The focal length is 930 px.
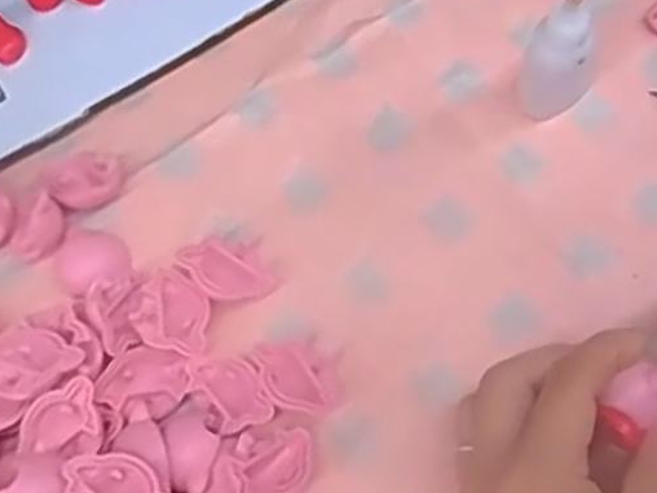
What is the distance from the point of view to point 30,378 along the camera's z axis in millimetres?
346

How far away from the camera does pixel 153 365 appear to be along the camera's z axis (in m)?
0.368

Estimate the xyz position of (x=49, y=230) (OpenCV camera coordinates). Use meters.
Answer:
(-0.106, -0.006, 0.383)

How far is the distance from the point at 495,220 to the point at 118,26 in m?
0.185

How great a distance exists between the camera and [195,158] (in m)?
0.405

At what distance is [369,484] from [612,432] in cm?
9.6

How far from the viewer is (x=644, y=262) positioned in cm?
36.0

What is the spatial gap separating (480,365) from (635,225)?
3.50 inches

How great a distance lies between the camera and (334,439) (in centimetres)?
35.6

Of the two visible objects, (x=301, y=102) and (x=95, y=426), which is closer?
(x=95, y=426)

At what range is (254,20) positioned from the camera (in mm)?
411

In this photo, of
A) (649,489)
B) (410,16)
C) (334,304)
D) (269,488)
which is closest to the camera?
(649,489)

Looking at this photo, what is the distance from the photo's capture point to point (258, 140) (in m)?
0.401

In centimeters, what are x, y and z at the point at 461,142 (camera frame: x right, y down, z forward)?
(5.6, -4.4, 38.6)

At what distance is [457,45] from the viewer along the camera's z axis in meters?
0.401

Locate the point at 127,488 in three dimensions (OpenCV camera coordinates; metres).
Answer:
(-0.066, 0.081, 0.326)

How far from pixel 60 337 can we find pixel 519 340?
0.170m

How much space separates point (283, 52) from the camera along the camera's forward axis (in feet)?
1.350

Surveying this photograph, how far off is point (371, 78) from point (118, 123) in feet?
0.359

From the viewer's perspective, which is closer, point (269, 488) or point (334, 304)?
point (269, 488)

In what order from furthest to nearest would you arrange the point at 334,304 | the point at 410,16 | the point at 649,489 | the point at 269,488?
the point at 410,16 > the point at 334,304 > the point at 269,488 > the point at 649,489

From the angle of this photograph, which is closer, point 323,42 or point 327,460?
point 327,460

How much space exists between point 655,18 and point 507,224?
115 millimetres
